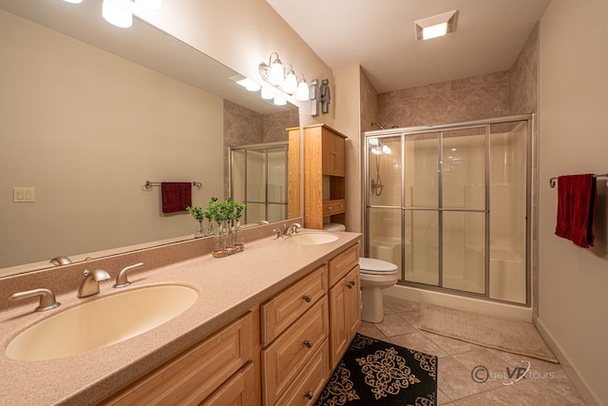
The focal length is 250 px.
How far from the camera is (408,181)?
2840 millimetres

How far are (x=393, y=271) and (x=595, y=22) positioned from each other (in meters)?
1.89

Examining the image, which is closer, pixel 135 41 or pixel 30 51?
pixel 30 51

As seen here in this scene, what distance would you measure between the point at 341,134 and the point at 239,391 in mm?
2290

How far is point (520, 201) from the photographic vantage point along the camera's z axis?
2.33 metres

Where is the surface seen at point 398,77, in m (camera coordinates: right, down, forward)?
(1.16, -1.54, 3.05)

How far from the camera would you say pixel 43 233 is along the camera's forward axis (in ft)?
2.71

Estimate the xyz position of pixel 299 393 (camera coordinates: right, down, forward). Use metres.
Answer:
(-0.02, 0.85, 1.11)

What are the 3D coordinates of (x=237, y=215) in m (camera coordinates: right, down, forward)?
(-0.37, 0.07, 1.41)

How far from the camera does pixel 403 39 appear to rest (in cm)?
230

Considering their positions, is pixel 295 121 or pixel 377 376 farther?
pixel 295 121

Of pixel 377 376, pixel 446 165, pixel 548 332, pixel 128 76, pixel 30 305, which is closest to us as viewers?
pixel 30 305

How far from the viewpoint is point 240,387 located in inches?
30.8

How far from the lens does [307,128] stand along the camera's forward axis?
2.24 meters

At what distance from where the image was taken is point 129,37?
1.03 metres

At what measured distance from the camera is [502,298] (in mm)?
2357

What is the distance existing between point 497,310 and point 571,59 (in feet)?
6.61

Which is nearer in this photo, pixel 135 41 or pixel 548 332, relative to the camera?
pixel 135 41

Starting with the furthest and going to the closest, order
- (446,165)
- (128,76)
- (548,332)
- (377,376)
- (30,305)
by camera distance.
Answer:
(446,165) → (548,332) → (377,376) → (128,76) → (30,305)

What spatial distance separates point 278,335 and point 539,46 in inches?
114

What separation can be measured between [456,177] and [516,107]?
934 millimetres

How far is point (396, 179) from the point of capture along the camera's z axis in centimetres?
293

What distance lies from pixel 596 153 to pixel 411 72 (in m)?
2.11
